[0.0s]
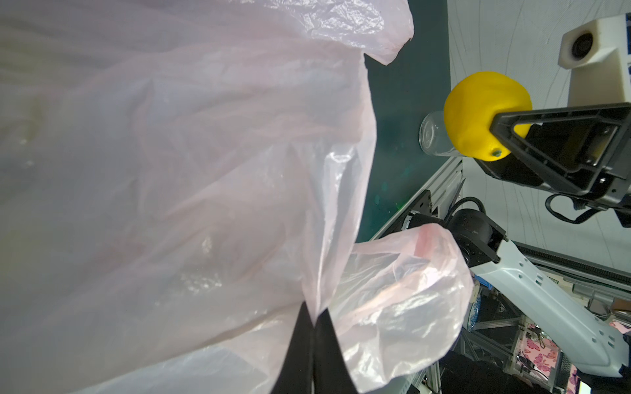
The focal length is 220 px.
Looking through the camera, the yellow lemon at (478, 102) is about 217 millimeters away.
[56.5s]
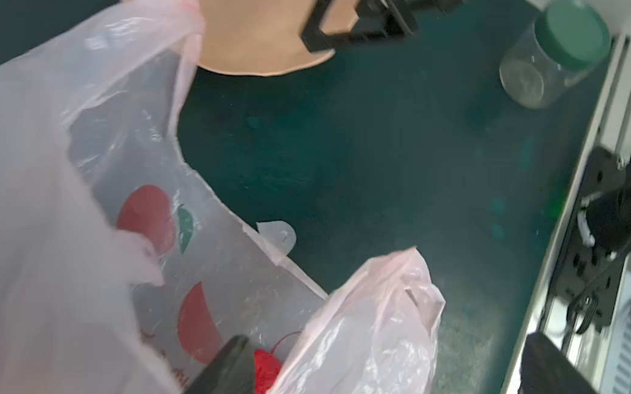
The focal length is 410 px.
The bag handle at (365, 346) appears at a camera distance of 215 millimeters.
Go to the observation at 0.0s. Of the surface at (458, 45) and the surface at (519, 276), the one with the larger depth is the surface at (458, 45).
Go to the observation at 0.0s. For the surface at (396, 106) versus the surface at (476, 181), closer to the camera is the surface at (396, 106).
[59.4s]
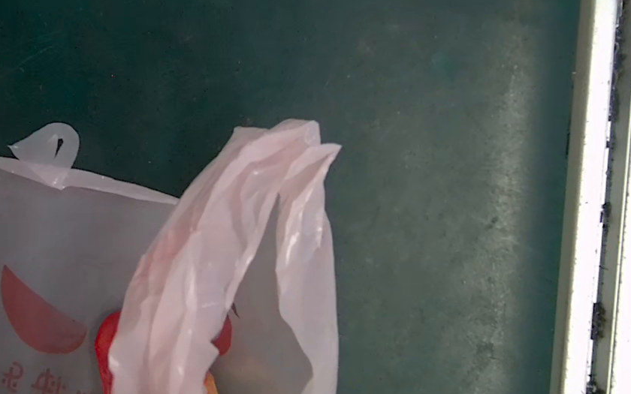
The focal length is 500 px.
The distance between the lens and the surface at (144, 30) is 257 millimeters.
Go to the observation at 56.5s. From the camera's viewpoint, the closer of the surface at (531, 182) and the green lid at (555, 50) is the green lid at (555, 50).
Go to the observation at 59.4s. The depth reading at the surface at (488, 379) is 271 millimeters.
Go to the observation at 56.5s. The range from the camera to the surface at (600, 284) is 408 millimeters.
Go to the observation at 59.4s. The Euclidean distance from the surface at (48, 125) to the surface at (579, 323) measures 277 millimeters.
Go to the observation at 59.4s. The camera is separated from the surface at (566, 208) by 272 millimeters.
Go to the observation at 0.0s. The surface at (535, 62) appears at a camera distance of 432 millimeters.
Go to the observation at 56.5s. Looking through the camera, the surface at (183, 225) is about 395 millimeters away.
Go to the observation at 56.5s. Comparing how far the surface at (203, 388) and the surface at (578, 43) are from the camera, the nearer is the surface at (203, 388).
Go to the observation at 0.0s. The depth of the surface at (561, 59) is 217 millimeters.
